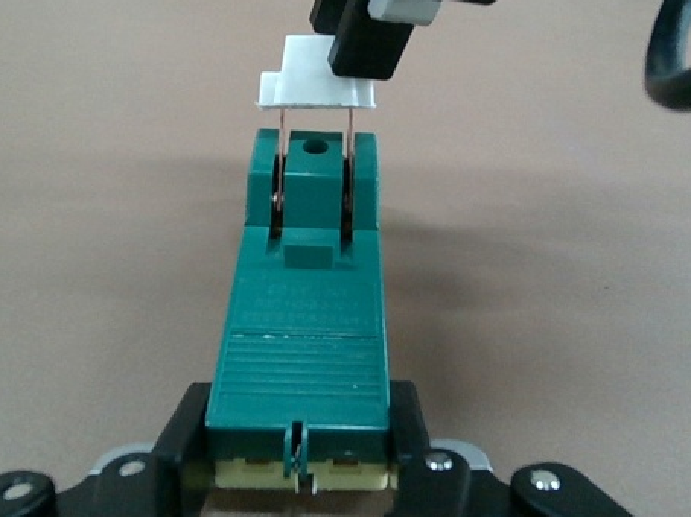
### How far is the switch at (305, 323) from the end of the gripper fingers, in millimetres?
Approx. 30 mm

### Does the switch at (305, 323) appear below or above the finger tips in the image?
Above

